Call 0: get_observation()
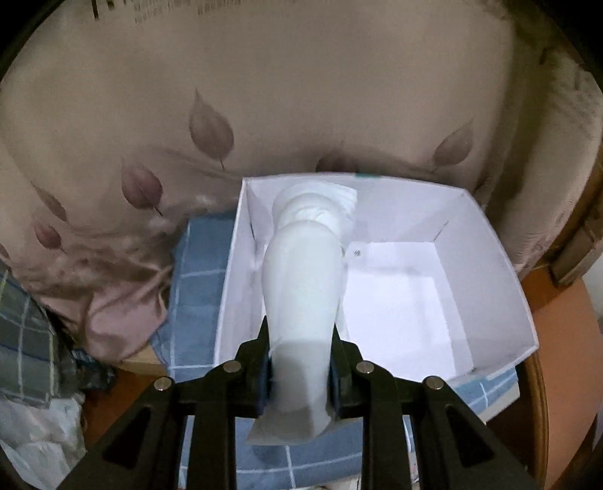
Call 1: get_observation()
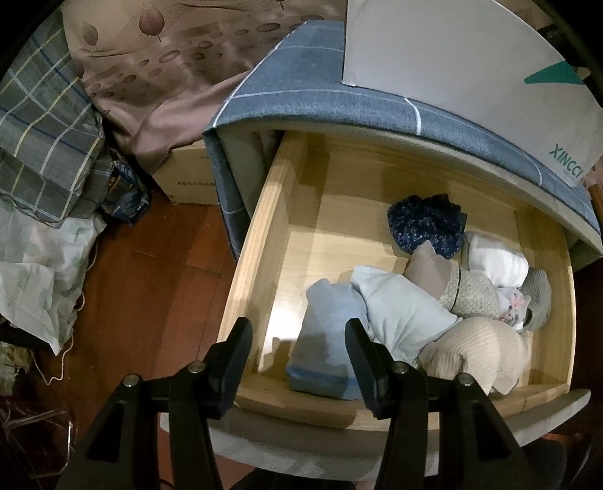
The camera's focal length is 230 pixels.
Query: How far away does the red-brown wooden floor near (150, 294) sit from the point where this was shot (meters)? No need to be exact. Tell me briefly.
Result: 0.54 m from the camera.
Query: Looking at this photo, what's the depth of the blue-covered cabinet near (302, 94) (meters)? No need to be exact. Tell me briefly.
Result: Close to 0.12 m.
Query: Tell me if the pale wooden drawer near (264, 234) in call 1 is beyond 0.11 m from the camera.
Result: Yes.
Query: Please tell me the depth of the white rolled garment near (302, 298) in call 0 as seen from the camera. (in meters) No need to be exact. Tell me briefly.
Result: Roughly 0.09 m.
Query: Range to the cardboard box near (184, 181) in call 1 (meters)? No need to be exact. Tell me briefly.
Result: Looks like 0.52 m.
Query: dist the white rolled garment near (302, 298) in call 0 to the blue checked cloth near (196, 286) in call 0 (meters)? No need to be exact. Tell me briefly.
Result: Best guess: 0.23 m.
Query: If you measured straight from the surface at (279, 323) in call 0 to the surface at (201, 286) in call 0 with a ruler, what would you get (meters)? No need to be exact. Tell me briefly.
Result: About 0.22 m apart.
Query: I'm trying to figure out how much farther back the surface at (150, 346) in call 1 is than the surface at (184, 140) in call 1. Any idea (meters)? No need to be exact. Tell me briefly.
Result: The surface at (150, 346) in call 1 sits 0.08 m further back.
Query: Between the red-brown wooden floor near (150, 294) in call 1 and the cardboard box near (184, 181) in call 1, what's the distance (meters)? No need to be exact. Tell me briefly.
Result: About 0.32 m, straight-line.
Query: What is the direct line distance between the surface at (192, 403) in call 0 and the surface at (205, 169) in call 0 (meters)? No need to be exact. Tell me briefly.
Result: Best guess: 0.27 m.
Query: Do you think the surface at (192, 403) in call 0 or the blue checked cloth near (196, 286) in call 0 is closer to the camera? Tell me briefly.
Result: The surface at (192, 403) in call 0.
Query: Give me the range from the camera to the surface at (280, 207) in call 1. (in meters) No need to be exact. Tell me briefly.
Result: Depth: 0.19 m.
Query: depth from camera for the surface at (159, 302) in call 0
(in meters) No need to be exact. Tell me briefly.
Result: Estimated at 0.44 m.
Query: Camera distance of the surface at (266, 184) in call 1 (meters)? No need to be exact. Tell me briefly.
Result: Roughly 0.18 m from the viewpoint.
